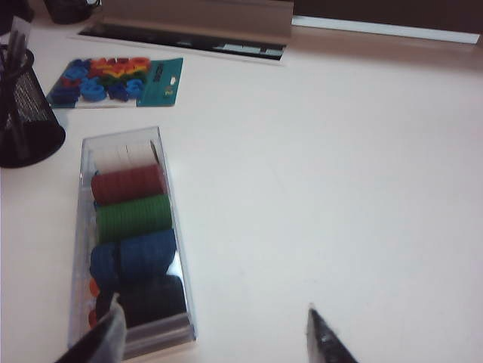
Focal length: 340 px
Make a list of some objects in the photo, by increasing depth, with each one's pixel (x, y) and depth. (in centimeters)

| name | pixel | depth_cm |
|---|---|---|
| clear plastic box | [159, 334] | 22.3 |
| black tape roll | [163, 297] | 22.6 |
| blue tape roll | [103, 269] | 24.6 |
| blue tape roll | [146, 257] | 25.0 |
| green tape roll | [117, 222] | 27.5 |
| red tape roll | [140, 182] | 30.4 |
| white tape roll | [130, 156] | 33.0 |
| black mesh pen holder | [30, 131] | 36.4 |

